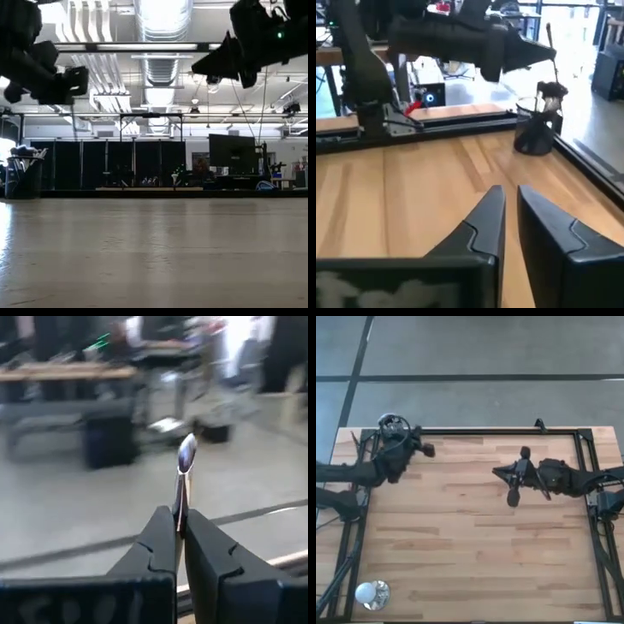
| the surface at <400, 50> range from camera (cm) | 33.8 |
| 3D dist the surface at <574, 16> to the surface at <603, 232> (cm) | 455.7 |
| far object the surface at <595, 225> vs the surface at <442, 80> | surface at <442, 80> |
| the surface at <574, 16> range from camera (cm) | 411.0 |
| the surface at <603, 232> distance from lens (cm) | 38.3 |
